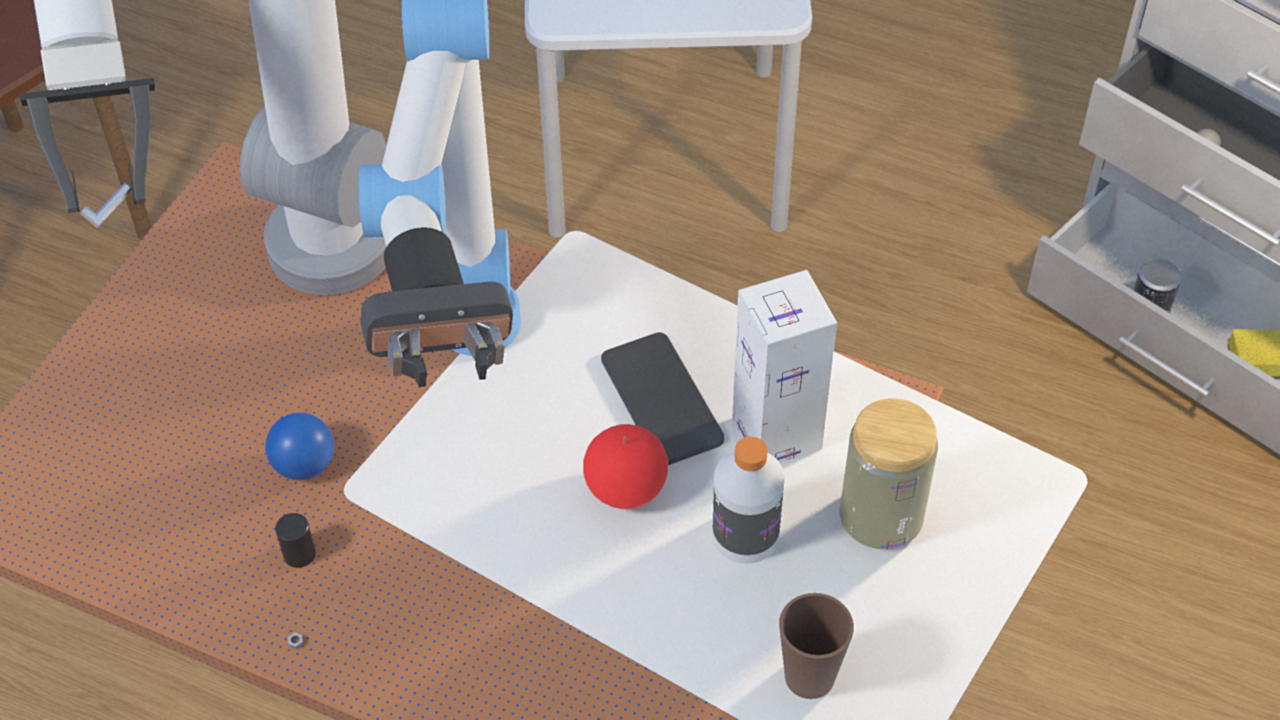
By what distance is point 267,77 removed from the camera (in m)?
1.828

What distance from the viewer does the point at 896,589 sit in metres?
1.784

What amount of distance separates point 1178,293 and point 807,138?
702 millimetres

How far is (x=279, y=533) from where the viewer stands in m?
1.769

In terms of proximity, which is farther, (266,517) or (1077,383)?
(1077,383)

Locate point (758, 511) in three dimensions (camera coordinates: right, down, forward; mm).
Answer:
(109, 139, 1733)

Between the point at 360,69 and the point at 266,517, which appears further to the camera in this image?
the point at 360,69

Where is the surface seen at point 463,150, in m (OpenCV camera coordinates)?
(-0.165, -0.196, 1.766)

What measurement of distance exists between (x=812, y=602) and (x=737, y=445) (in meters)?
0.156

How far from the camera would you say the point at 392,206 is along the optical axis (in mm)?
1695

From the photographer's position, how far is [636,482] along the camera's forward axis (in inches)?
70.45

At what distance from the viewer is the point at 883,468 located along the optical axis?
170.7 centimetres

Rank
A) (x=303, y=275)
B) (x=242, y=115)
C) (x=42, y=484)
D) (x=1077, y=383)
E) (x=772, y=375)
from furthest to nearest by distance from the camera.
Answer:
(x=242, y=115)
(x=1077, y=383)
(x=303, y=275)
(x=42, y=484)
(x=772, y=375)

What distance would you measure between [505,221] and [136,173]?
166.3 centimetres

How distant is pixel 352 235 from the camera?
6.558 feet

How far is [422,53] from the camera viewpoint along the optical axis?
167.4 cm

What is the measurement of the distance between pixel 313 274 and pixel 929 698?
0.775m
